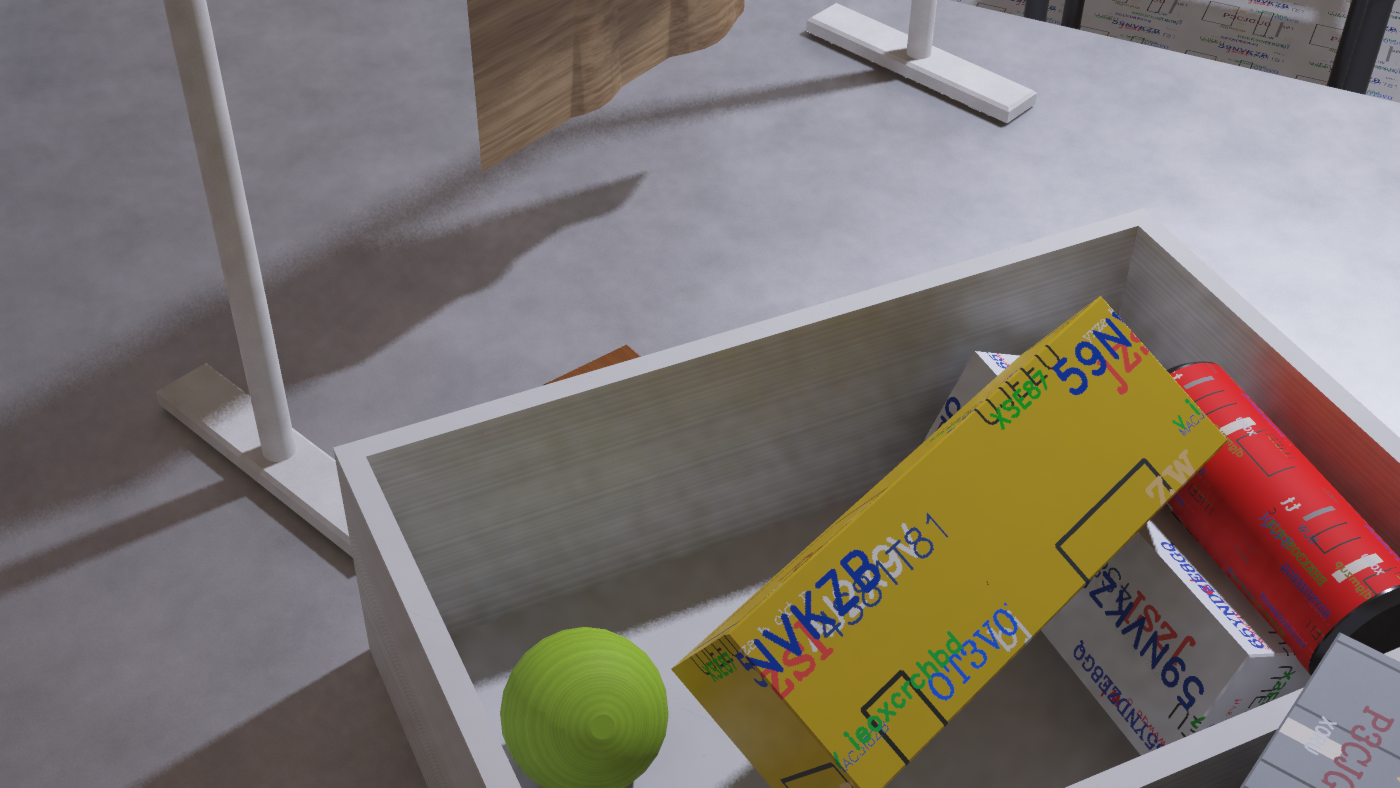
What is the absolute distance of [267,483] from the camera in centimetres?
81.1

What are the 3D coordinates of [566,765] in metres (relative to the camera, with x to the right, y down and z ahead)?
(-0.050, 0.140, 0.651)

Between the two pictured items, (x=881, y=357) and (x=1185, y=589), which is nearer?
(x=1185, y=589)

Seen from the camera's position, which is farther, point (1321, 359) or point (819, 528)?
point (1321, 359)

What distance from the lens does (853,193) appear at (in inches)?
39.49

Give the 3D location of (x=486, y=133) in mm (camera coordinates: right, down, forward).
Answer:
(-104, -127, 842)

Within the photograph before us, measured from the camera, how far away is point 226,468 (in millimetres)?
829

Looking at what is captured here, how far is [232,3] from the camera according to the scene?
3.803 ft

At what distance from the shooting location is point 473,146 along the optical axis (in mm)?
1035

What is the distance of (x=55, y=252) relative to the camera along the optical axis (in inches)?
37.55

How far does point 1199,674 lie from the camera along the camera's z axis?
0.650m

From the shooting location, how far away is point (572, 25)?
85.5cm

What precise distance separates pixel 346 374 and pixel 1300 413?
0.459 meters

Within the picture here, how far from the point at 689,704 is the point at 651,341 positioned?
0.239 m

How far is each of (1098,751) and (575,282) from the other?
0.386 m

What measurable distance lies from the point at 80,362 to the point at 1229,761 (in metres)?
0.599

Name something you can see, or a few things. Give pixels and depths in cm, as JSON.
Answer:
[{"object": "box", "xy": [952, 561], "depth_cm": 59.8}]

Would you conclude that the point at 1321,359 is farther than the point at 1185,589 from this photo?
Yes
